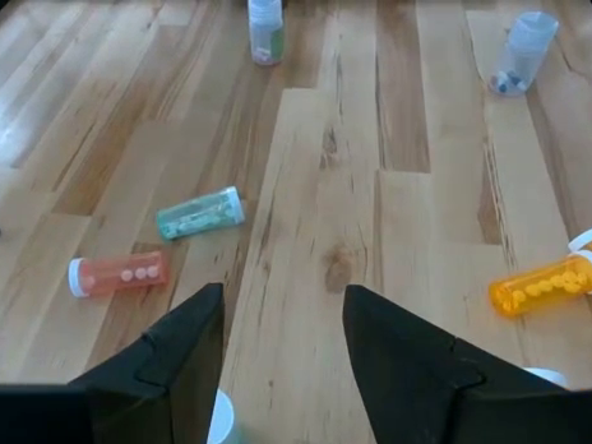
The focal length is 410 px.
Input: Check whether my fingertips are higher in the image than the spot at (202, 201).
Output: No
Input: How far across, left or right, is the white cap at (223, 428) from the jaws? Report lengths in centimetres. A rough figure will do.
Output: Left 2 centimetres
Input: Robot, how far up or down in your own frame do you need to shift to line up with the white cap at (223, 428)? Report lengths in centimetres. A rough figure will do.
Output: Down 8 centimetres
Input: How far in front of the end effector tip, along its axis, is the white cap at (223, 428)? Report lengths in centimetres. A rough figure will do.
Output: 4 centimetres
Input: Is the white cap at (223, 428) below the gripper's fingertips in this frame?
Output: Yes
